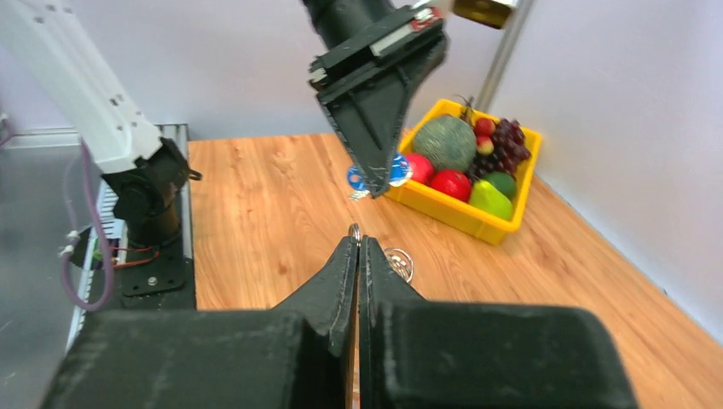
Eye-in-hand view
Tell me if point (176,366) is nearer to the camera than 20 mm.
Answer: no
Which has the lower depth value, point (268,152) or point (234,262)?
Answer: point (234,262)
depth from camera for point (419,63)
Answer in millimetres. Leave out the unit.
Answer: 255
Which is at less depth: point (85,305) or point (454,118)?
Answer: point (85,305)
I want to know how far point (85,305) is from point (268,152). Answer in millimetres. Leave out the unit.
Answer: 397
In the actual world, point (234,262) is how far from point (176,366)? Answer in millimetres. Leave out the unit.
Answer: 515
